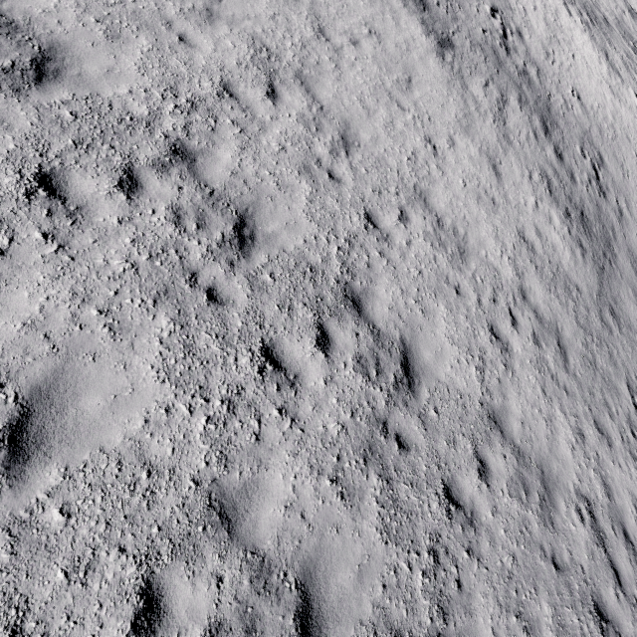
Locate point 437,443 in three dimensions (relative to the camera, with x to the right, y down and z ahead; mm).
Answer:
(2249, 2362, 6023)

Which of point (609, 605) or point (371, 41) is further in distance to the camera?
point (371, 41)

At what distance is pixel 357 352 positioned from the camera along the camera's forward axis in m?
5.96

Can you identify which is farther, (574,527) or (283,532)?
(574,527)

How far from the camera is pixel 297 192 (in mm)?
6668

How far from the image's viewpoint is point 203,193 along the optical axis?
5.73 metres

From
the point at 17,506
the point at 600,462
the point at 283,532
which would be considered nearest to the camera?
the point at 17,506

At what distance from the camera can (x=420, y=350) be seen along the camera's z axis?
669 cm

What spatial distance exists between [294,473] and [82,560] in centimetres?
253

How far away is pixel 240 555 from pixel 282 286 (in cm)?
400

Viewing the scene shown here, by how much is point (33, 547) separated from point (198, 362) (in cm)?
250

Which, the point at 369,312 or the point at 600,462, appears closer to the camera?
the point at 369,312

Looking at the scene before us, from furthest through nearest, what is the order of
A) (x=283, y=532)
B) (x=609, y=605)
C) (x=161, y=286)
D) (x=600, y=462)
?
1. (x=600, y=462)
2. (x=609, y=605)
3. (x=161, y=286)
4. (x=283, y=532)

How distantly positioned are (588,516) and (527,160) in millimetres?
11401

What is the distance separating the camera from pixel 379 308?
6.60 m

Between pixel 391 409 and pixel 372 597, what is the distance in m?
2.70

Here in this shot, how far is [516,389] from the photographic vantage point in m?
7.59

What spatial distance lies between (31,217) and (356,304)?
5.25 meters

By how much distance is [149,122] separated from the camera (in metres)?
5.76

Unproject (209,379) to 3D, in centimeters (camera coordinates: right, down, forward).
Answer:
(-159, 89, 464)

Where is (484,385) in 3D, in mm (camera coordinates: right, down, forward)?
(3721, 1509, 7152)

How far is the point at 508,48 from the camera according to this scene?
46.7 feet

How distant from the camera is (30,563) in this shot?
3.25 metres
